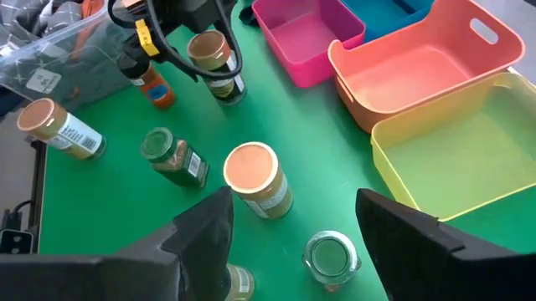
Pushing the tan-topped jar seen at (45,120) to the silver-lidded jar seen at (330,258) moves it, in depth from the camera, closer
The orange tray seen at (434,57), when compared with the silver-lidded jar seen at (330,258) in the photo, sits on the right.
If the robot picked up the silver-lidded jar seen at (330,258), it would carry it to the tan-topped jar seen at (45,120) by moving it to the left in the frame.
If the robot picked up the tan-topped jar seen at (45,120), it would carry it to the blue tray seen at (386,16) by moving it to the right in the frame.
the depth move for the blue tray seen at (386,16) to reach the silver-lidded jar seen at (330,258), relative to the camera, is closer
